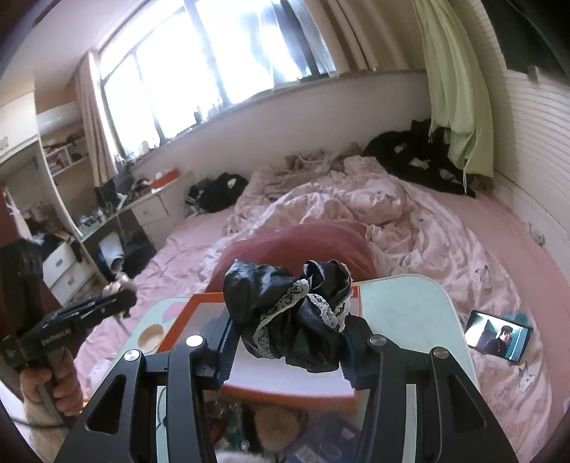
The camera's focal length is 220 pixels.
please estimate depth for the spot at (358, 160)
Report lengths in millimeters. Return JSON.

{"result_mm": 1018}

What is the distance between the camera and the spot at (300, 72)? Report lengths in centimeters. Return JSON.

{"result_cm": 108.5}

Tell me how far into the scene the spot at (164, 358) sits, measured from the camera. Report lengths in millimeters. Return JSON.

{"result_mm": 68}

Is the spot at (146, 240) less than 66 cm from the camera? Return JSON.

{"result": false}

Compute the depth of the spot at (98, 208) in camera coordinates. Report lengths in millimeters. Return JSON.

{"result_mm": 1519}

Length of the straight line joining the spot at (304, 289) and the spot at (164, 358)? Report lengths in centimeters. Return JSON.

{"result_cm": 6.7}

